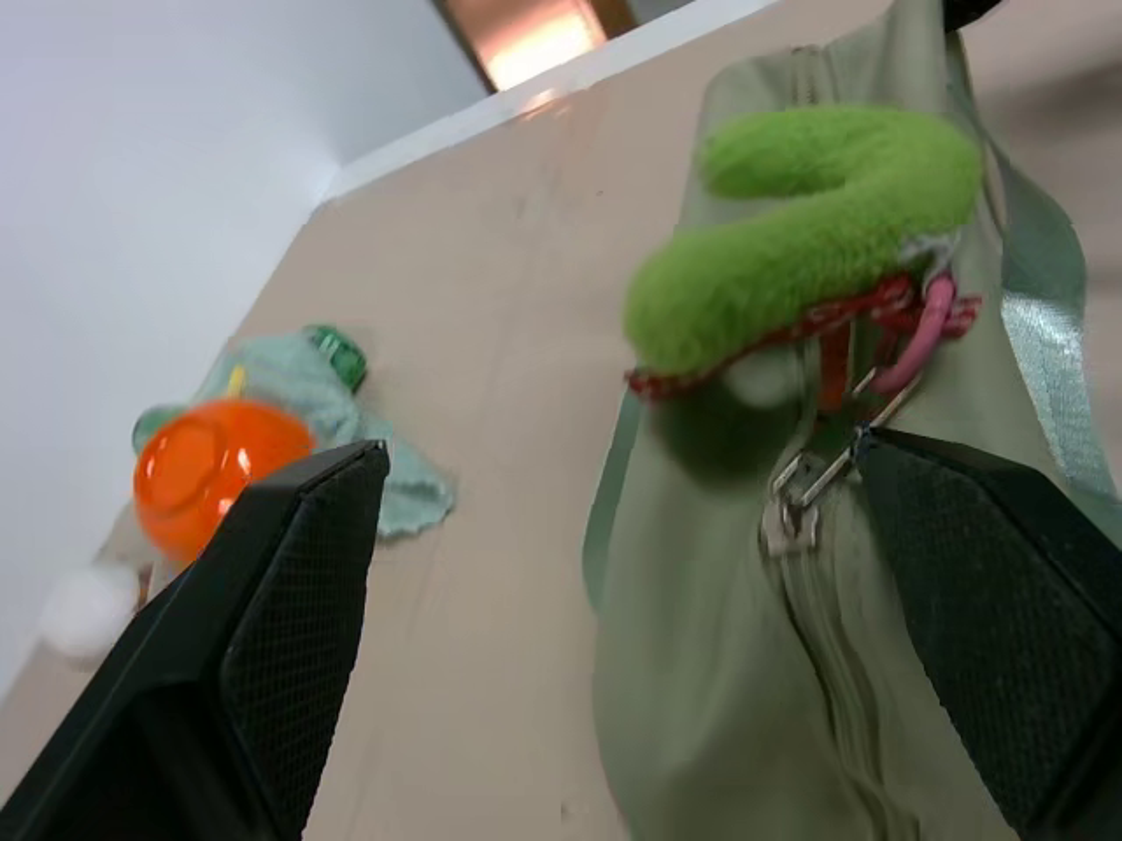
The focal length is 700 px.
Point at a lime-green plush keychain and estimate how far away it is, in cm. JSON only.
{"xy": [882, 183], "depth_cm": 10.9}
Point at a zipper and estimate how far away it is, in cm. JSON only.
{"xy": [800, 552], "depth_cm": 11.1}
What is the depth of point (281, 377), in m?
0.448
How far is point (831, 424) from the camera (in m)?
0.117
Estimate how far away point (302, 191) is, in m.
0.830
